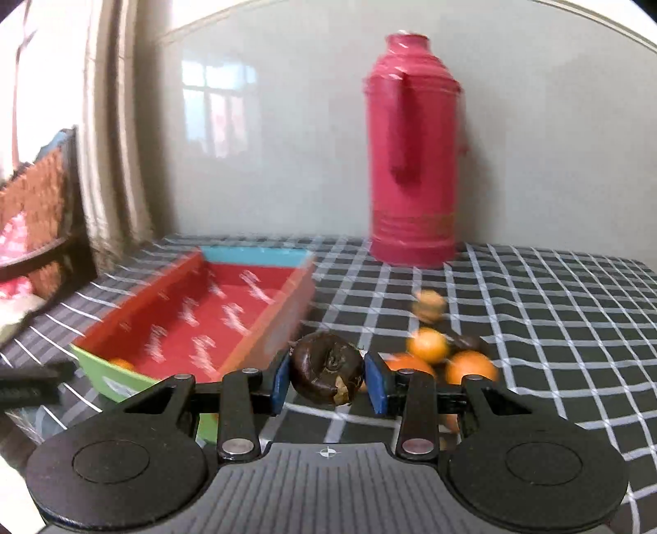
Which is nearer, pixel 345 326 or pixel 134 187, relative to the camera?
pixel 345 326

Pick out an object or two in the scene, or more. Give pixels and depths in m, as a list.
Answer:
- dark brown round fruit (327, 370): 0.123 m
- tall pink thermos (413, 156): 0.369 m
- red-lined cardboard box (263, 329): 0.231 m

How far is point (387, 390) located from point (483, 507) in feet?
0.181

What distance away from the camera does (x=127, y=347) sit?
0.883 feet

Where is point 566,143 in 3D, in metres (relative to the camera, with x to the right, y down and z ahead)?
(0.447, -0.264, 0.398)

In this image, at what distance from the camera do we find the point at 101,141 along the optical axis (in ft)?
1.690

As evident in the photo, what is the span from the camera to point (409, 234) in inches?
16.77

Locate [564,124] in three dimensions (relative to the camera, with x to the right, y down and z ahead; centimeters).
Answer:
(44.2, -29.9, 38.3)

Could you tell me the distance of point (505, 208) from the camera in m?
0.492

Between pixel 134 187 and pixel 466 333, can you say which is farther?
pixel 134 187

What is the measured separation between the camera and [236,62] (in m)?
0.503

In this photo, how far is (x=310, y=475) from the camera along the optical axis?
0.162ft

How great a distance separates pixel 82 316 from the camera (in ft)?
1.147

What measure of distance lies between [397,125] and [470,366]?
0.954ft

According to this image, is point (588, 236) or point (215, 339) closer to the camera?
point (215, 339)

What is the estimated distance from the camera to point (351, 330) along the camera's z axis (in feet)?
1.032

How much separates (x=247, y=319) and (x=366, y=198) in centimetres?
34.3

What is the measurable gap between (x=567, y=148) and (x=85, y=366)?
767mm
